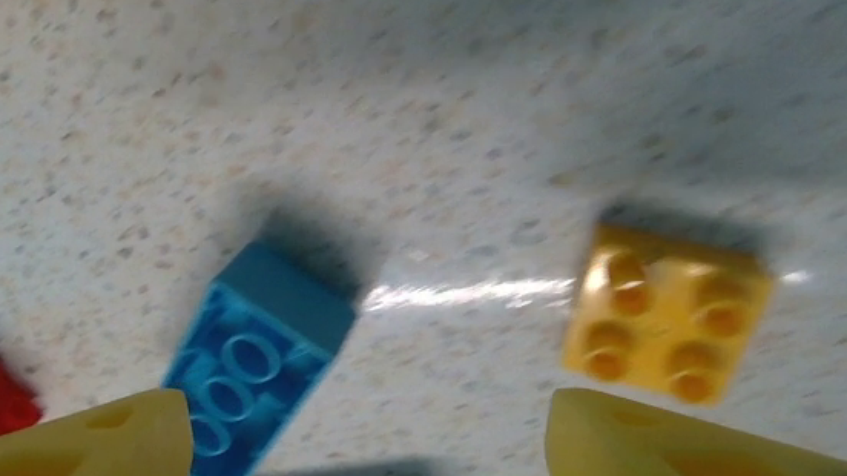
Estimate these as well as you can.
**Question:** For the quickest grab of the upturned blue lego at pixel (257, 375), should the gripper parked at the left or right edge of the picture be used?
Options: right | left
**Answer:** left

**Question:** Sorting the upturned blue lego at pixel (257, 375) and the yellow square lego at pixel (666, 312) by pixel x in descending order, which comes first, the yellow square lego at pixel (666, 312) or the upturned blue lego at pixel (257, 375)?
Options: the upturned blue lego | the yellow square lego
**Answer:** the yellow square lego

